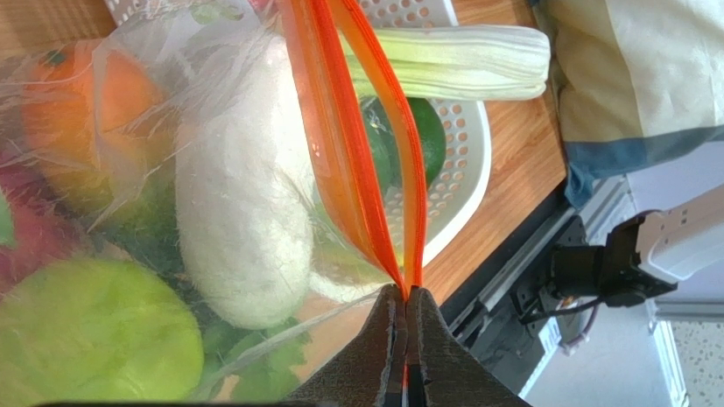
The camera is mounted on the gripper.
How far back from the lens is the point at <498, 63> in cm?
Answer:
41.5 centimetres.
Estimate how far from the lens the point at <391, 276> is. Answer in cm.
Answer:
12.9 centimetres.
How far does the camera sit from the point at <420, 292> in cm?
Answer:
13.8 centimetres.
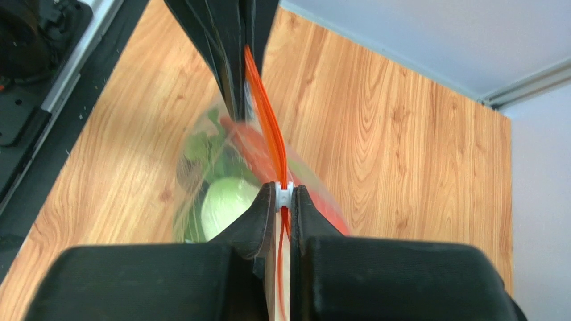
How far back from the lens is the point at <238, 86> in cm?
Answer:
14.0 centimetres.
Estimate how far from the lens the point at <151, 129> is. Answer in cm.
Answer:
36.2 centimetres.
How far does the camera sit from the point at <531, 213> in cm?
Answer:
50.4 centimetres.
